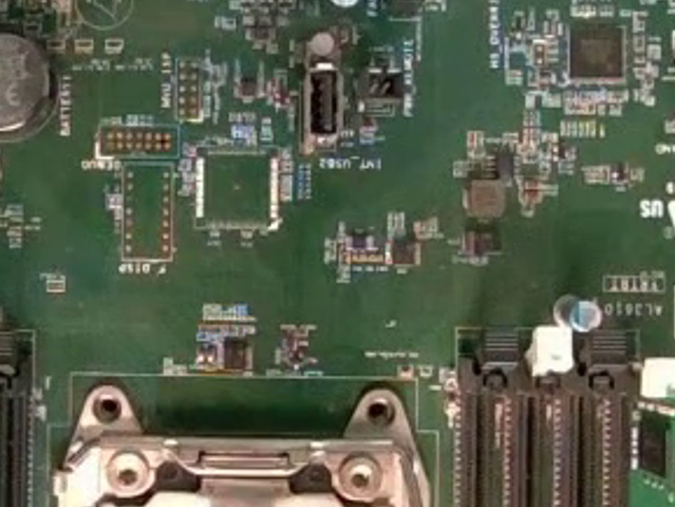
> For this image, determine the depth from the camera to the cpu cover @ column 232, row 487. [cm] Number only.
18.1
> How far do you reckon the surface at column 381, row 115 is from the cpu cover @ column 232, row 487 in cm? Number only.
8.1
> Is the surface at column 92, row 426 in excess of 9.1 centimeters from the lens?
yes
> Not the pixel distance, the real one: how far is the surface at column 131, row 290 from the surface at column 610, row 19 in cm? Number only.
11.4
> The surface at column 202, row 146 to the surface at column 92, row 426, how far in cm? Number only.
6.2
